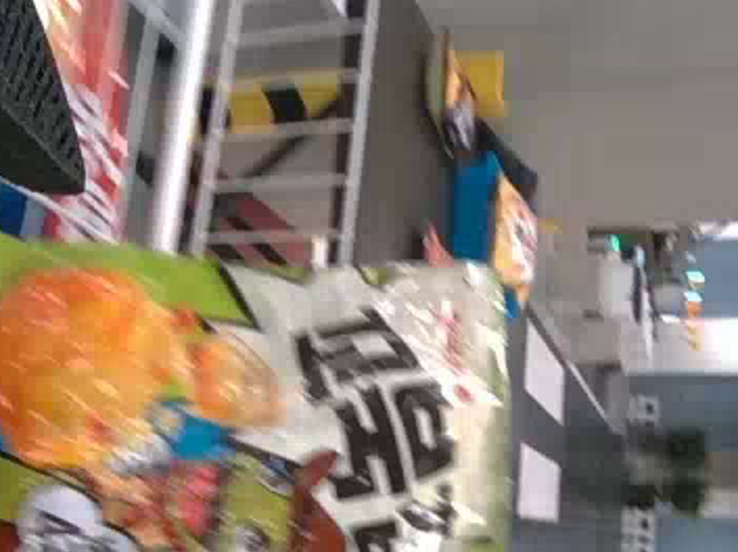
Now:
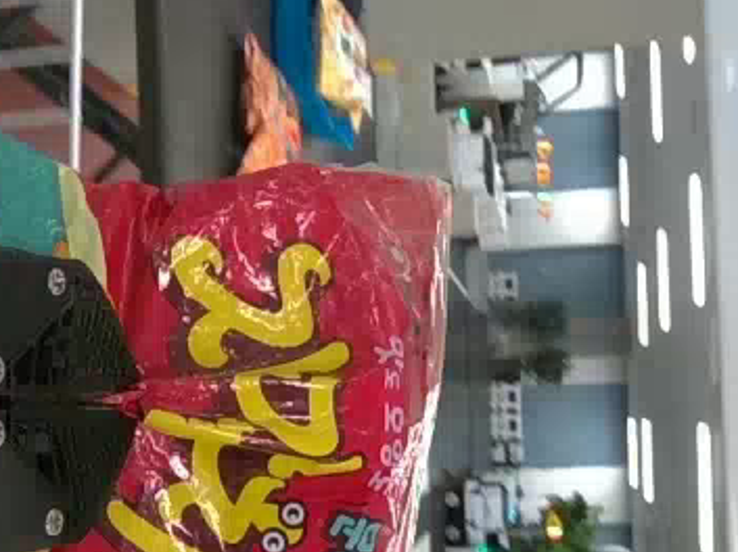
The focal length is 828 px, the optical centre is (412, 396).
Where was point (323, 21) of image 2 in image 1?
[499, 211]
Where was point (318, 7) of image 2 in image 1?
[497, 197]
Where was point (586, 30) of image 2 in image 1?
out of view
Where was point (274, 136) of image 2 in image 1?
hidden
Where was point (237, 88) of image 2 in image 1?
hidden
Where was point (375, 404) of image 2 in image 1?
out of view
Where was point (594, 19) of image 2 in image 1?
out of view
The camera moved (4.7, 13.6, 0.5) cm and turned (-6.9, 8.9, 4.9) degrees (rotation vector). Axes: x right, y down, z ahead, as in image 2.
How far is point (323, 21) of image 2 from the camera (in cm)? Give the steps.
In image 1: (499, 211)
Lens distortion: small
With the camera's turn undone = (499, 211) rotated by (6.9, -8.9, -4.9) degrees = (350, 102)
Shift in y = 102 − 21 = 81 px
Pixels from centre = 102 − 396 = -294 px
Depth = (focal length × move down − pixels from centre × move ahead) ÷ shift = (828 × 13.6 − (-294) × 0.5) ÷ 81 = (11260.8 − (-147)) ÷ 81 = 11407.8 ÷ 81 = 140.8 cm
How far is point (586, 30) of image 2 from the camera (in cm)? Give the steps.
In image 1: out of view, so can't triangulate
Depth ≈ 200.9 cm
